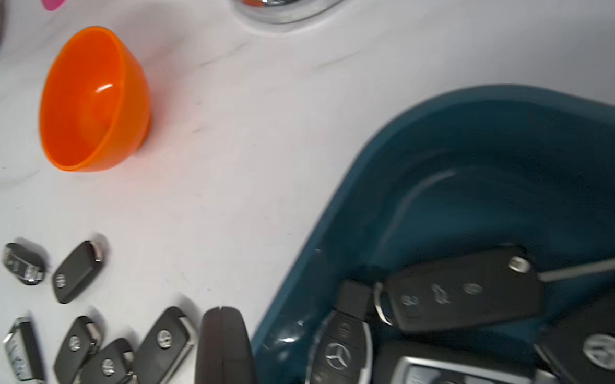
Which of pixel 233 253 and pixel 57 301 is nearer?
pixel 233 253

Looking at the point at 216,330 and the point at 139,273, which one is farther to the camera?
the point at 139,273

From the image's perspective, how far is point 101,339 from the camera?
0.922ft

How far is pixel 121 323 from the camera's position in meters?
0.277

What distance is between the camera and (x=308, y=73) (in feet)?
0.842

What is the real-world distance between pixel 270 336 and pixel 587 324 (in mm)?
132

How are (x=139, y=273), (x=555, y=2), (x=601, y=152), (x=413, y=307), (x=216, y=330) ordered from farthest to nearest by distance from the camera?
1. (x=139, y=273)
2. (x=555, y=2)
3. (x=413, y=307)
4. (x=601, y=152)
5. (x=216, y=330)

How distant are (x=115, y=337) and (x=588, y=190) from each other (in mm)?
327

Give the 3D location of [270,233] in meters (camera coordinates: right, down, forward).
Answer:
(-0.027, 0.027, 0.245)

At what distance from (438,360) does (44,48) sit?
502 mm

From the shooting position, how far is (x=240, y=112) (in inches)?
10.67

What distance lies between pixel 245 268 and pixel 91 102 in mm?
211

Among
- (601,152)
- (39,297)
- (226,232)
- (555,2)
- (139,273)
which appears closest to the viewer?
(601,152)

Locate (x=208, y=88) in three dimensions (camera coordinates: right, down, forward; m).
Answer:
(-0.083, -0.079, 0.286)

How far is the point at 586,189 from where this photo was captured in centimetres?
18.6

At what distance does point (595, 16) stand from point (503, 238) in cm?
10.6

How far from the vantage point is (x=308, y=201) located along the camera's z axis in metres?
0.240

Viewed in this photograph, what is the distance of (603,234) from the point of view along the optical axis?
18.8cm

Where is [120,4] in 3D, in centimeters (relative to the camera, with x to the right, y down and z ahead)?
(-19.5, -18.2, 34.6)

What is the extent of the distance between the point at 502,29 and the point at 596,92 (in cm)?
5.2

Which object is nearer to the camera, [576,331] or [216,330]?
[216,330]

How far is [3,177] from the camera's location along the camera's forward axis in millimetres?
385

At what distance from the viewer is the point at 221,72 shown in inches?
11.18
